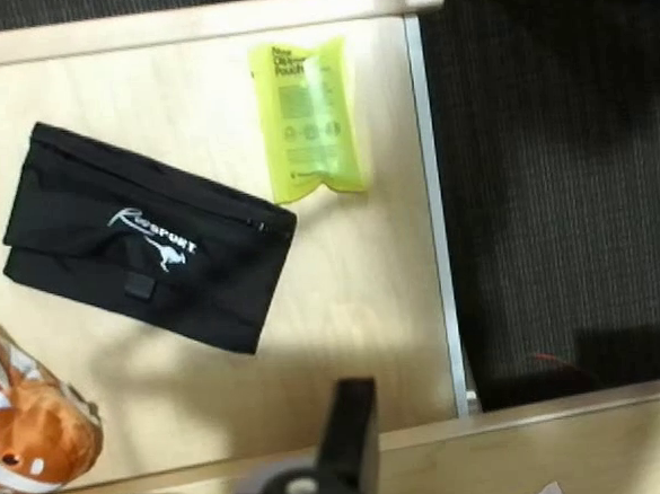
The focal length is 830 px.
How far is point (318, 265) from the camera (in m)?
0.557
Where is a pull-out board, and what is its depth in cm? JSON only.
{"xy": [368, 303], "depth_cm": 56.7}
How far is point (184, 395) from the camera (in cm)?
57.3
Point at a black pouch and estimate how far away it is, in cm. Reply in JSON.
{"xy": [146, 236], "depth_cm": 52.7}
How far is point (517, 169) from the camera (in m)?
1.207
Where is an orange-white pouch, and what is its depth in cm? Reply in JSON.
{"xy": [0, 405], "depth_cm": 52.4}
